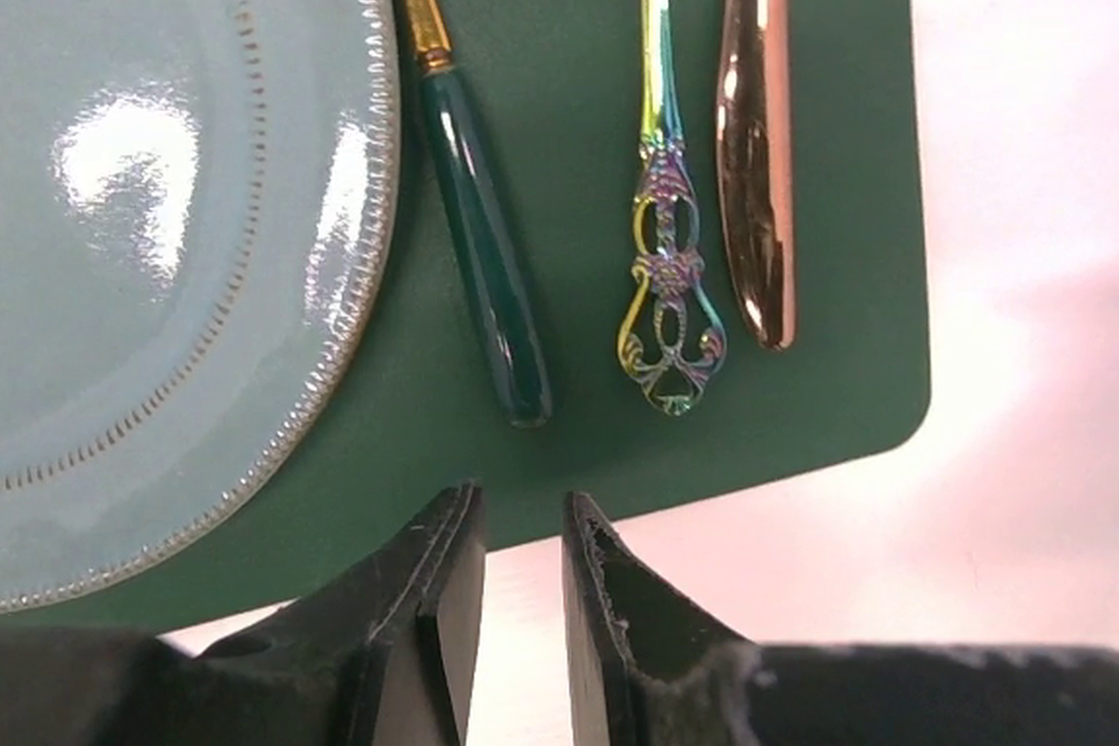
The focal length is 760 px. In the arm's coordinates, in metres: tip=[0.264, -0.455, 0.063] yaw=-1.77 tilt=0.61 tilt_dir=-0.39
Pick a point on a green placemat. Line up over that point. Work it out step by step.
Green placemat: at (542, 18)
Spot straight below the gripper: (505, 430)
Offset right in the picture ≈ 0.009 m
Offset up in the picture ≈ 0.094 m
Picture right, in the arm's axes = (cos(yaw), sin(yaw)) = (cos(-1.77), sin(-1.77)) = (-0.198, -0.980)
Picture up, in the arm's axes = (-sin(yaw), cos(yaw)) = (0.980, -0.198)
Move = offset right * picture right + offset up * picture up = 0.009 * (-0.198, -0.980) + 0.094 * (0.980, -0.198) = (0.090, -0.027) m
Goal = tip + move = (0.264, -0.455) + (0.090, -0.027) = (0.354, -0.482) m
Distance to move = sqrt(0.090^2 + (-0.027)^2) = 0.094 m
Lined up already (within 0.02 m)? 0.094 >= 0.02, so no
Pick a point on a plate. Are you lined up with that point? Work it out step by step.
Plate: at (158, 125)
Spot straight below the gripper: (505, 430)
Offset right in the picture ≈ -0.072 m
Offset up in the picture ≈ 0.071 m
Picture right, in the arm's axes = (cos(yaw), sin(yaw)) = (cos(-1.77), sin(-1.77)) = (-0.198, -0.980)
Picture up, in the arm's axes = (-sin(yaw), cos(yaw)) = (0.980, -0.198)
Move = offset right * picture right + offset up * picture up = -0.072 * (-0.198, -0.980) + 0.071 * (0.980, -0.198) = (0.084, 0.057) m
Goal = tip + move = (0.264, -0.455) + (0.084, 0.057) = (0.348, -0.398) m
Distance to move = sqrt(0.084^2 + 0.057^2) = 0.102 m
Lined up (within 0.02 m)? 0.102 >= 0.02, so no
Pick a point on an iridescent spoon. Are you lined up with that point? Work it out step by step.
Iridescent spoon: at (667, 267)
Spot straight below the gripper: (505, 430)
Offset right in the picture ≈ 0.038 m
Offset up in the picture ≈ 0.041 m
Picture right, in the arm's axes = (cos(yaw), sin(yaw)) = (cos(-1.77), sin(-1.77)) = (-0.198, -0.980)
Picture up, in the arm's axes = (-sin(yaw), cos(yaw)) = (0.980, -0.198)
Move = offset right * picture right + offset up * picture up = 0.038 * (-0.198, -0.980) + 0.041 * (0.980, -0.198) = (0.033, -0.045) m
Goal = tip + move = (0.264, -0.455) + (0.033, -0.045) = (0.297, -0.500) m
Distance to move = sqrt(0.033^2 + (-0.045)^2) = 0.056 m
Lined up (within 0.02 m)? 0.056 >= 0.02, so no
